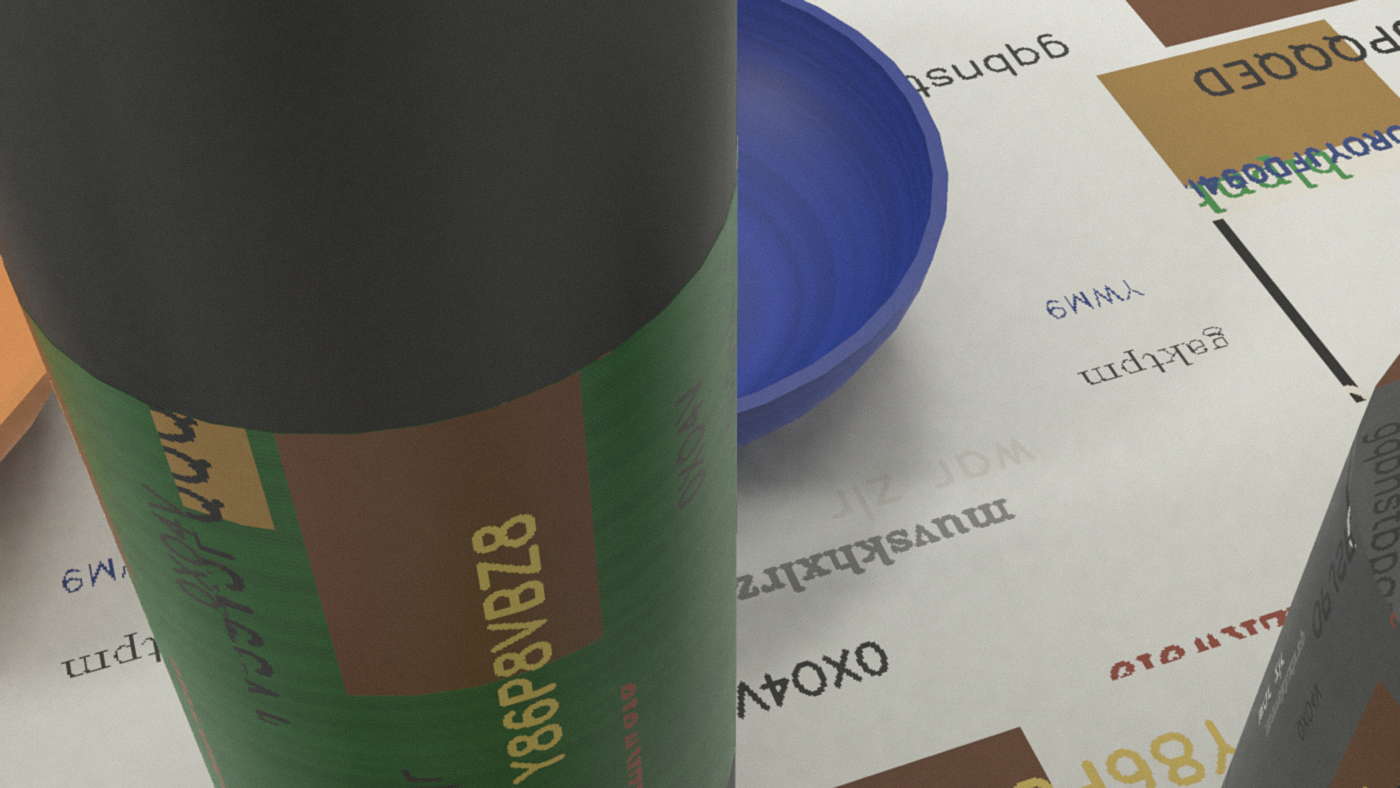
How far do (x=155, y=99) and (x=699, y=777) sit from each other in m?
0.138

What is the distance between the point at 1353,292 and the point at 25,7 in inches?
12.24

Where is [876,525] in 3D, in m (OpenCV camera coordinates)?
(0.033, 0.025, 0.351)

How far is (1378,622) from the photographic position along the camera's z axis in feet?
0.607

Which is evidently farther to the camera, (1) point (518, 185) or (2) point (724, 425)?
(2) point (724, 425)

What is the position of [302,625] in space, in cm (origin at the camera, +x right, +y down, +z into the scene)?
(-4.1, 2.4, 19.3)

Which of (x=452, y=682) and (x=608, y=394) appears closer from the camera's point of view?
(x=608, y=394)

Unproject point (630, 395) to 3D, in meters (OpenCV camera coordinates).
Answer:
(-0.007, 0.000, 0.182)

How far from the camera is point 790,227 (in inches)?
15.50

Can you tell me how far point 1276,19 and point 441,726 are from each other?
0.324 meters

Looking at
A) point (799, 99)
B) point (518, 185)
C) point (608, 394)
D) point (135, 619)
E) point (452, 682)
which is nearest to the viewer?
point (518, 185)

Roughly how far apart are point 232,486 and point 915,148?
0.218 m

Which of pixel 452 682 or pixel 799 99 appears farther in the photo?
pixel 799 99

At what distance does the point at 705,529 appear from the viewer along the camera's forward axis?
0.702 ft

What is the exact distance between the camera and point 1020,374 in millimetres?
376

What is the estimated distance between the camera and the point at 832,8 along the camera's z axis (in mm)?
458

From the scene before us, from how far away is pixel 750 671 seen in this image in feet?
1.081

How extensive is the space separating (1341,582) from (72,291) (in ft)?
0.422

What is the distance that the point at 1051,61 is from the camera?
44.3cm

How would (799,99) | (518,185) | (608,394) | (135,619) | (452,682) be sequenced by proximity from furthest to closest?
(799,99), (135,619), (452,682), (608,394), (518,185)

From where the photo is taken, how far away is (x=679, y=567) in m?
0.211

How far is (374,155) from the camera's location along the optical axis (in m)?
0.146

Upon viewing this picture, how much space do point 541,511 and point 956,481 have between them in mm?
184
